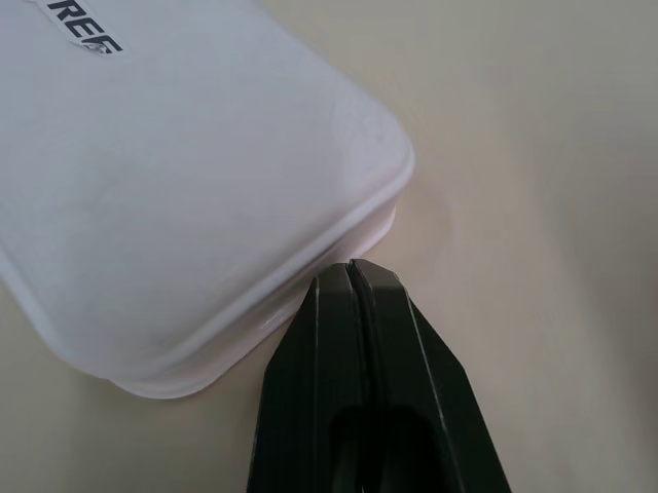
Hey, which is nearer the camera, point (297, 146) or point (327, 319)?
Point (327, 319)
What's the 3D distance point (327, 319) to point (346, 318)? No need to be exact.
3 mm
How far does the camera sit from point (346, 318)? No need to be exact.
66 mm
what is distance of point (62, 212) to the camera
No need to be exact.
78 mm
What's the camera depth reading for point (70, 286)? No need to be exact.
72 mm
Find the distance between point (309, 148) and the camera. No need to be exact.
91 mm
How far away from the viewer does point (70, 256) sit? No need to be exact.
74 mm
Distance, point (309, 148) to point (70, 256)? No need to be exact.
52 mm
